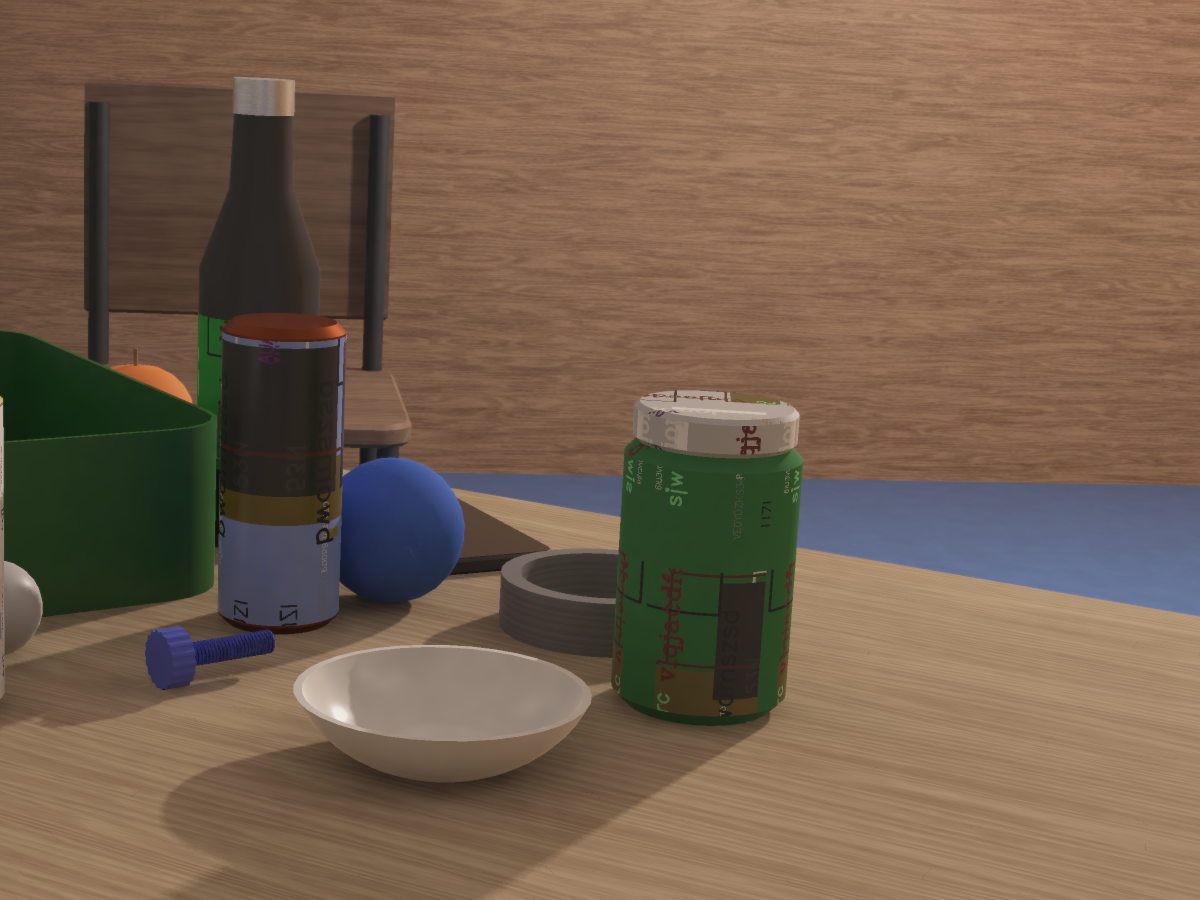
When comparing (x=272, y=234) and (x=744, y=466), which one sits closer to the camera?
(x=744, y=466)

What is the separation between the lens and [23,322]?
4.18m

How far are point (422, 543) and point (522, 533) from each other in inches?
5.67

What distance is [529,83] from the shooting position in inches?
167.19

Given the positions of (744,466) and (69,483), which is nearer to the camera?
(744,466)

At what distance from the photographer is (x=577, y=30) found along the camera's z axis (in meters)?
4.24

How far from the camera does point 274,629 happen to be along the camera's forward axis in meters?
0.88

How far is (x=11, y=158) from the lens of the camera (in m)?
4.11

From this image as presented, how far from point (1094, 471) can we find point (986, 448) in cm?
26.6

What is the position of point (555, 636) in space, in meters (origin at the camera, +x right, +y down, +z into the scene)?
(-0.019, 0.080, 0.884)

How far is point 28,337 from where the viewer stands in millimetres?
1141

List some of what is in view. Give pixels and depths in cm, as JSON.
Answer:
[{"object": "can", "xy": [281, 471], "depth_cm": 86.9}, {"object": "ball", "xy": [398, 530], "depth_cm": 90.9}]

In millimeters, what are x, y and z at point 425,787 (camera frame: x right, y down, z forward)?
(-62, 119, 722)

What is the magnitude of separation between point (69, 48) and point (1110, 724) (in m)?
3.61

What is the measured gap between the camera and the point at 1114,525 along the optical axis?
13.933ft

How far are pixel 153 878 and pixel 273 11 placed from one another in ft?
12.07

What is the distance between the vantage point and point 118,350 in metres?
4.22

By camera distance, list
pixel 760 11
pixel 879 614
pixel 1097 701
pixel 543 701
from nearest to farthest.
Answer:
pixel 543 701 → pixel 1097 701 → pixel 879 614 → pixel 760 11
